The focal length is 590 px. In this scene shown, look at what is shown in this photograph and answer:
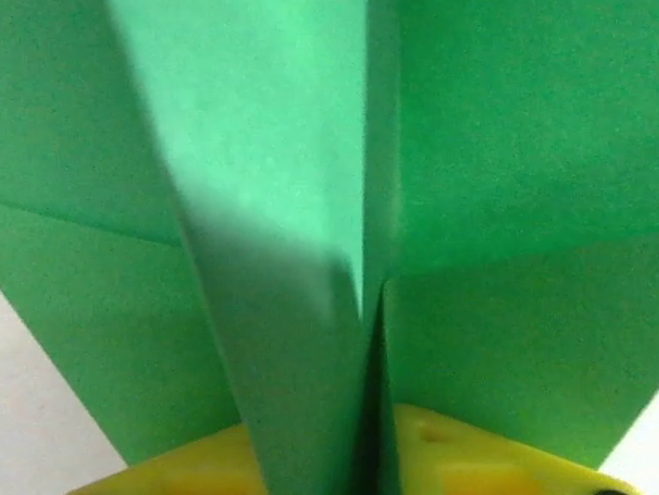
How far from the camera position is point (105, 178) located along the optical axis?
0.067 meters

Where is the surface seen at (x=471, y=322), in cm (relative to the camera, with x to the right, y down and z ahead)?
(1.8, 0.9, 7.3)

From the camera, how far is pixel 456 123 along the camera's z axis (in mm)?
69

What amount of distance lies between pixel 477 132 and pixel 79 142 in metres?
0.046

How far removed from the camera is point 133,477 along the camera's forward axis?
0.232 ft

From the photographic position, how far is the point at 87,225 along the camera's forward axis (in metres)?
0.068

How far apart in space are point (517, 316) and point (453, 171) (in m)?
0.019

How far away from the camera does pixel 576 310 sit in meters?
0.068

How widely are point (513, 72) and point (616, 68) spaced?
1.1 cm

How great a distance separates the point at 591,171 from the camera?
2.48 inches

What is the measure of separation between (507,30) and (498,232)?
23 mm

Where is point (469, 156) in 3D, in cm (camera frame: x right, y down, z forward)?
(1.7, -1.1, 6.9)

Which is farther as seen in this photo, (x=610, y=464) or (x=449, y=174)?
(x=610, y=464)

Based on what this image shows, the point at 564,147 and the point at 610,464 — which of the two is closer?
the point at 564,147

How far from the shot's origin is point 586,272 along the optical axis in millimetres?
65

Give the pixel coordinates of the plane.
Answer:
(368, 127)

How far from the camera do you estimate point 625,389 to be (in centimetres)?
7.5

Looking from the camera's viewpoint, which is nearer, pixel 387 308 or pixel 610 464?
pixel 387 308
